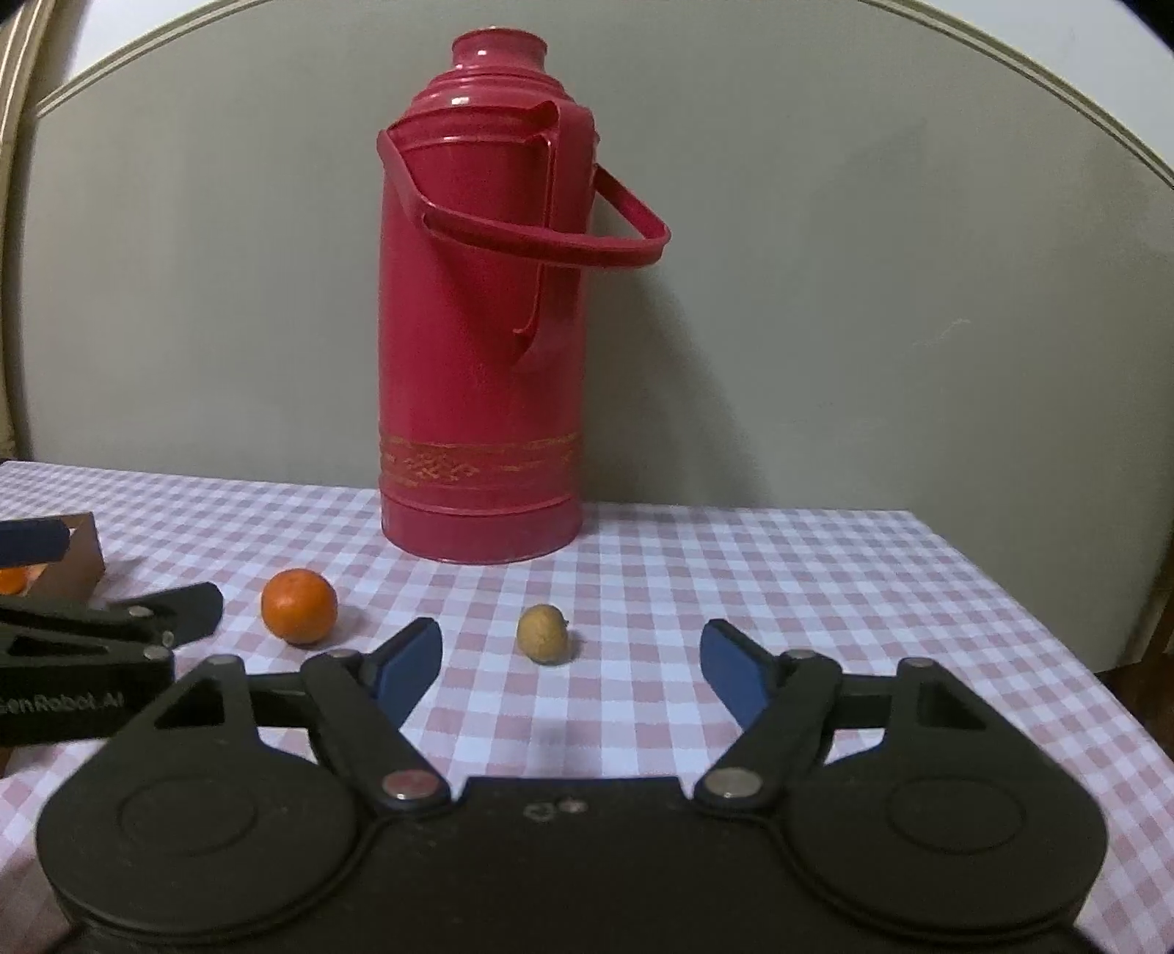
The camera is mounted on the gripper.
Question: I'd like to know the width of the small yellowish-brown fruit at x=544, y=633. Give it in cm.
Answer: 2.4 cm

